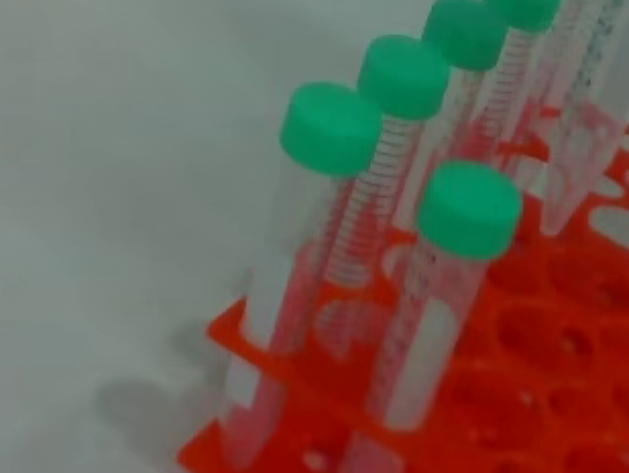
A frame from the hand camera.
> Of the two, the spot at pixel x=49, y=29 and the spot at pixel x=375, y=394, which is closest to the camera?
spot at pixel x=375, y=394
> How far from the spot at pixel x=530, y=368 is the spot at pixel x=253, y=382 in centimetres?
7.8
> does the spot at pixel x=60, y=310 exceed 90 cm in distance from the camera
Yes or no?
No.
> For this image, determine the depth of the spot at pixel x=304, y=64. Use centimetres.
51.9
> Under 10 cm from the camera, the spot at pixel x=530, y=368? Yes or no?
No.
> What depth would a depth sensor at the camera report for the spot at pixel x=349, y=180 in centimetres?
27.3
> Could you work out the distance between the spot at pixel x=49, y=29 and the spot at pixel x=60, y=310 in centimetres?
16.0
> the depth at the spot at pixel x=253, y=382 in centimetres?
29.8
